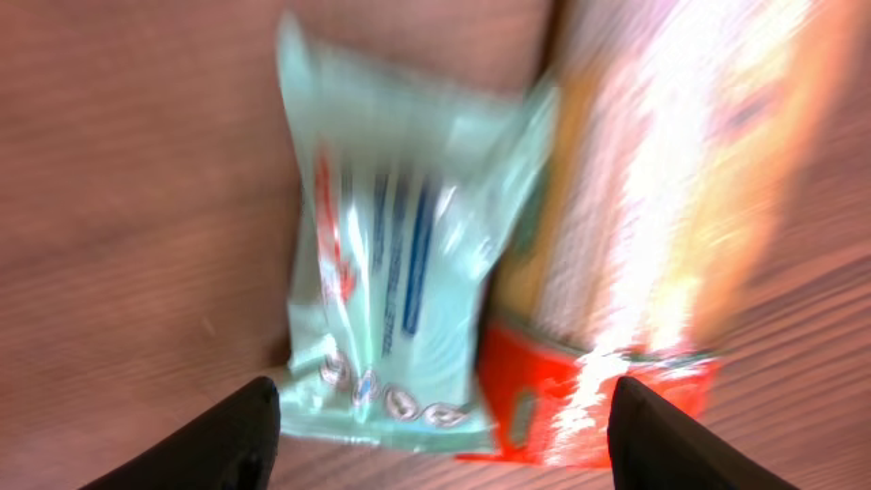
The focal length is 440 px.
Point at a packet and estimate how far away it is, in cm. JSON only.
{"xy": [422, 154], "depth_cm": 11.9}
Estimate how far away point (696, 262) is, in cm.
12.2
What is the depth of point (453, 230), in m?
0.116
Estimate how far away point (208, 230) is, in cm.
14.2
